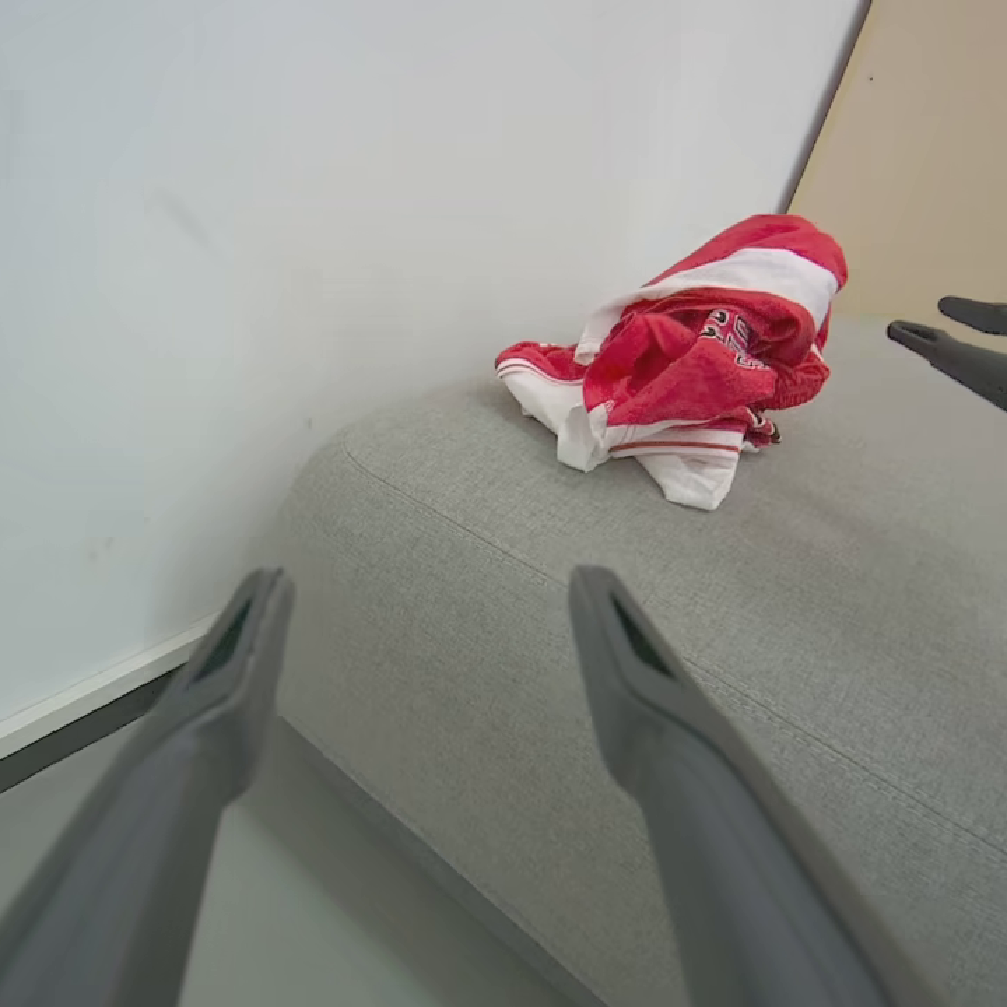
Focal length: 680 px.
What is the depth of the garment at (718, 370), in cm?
40.2
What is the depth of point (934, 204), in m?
1.27
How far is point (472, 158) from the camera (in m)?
0.64
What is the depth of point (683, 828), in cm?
7.0
